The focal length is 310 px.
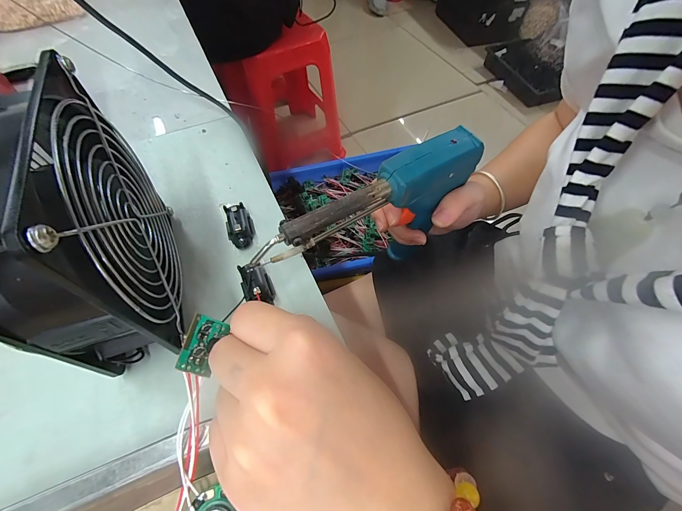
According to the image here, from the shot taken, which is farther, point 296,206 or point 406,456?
point 296,206

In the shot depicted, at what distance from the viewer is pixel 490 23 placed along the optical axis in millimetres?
1808

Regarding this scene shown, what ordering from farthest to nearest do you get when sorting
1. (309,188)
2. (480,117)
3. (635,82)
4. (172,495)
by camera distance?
(480,117) → (309,188) → (635,82) → (172,495)

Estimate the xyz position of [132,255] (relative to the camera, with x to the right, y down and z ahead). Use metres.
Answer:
(-0.110, 0.000, 0.161)

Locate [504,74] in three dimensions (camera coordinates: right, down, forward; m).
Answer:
(0.873, -0.966, 1.630)

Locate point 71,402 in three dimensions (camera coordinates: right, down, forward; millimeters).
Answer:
(-152, 83, 173)

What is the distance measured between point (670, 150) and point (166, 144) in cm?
36.8

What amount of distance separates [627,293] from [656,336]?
2.4cm

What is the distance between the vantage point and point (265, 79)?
0.958 metres

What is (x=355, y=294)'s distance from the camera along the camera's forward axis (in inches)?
15.72

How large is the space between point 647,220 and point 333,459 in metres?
0.219

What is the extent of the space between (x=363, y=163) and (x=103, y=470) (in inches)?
23.58

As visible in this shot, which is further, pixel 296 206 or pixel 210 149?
pixel 296 206

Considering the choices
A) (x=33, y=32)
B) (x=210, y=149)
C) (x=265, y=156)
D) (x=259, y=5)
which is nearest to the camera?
(x=210, y=149)

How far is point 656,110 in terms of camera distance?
16.8 centimetres

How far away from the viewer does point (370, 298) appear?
1.278 feet

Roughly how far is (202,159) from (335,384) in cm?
24.4

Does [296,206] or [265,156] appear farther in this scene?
[265,156]

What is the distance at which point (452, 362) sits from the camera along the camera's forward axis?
298mm

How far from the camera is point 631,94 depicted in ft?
0.567

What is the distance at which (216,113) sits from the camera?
0.304 meters

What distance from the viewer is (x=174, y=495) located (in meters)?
0.148

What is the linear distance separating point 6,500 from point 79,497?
0.054 m
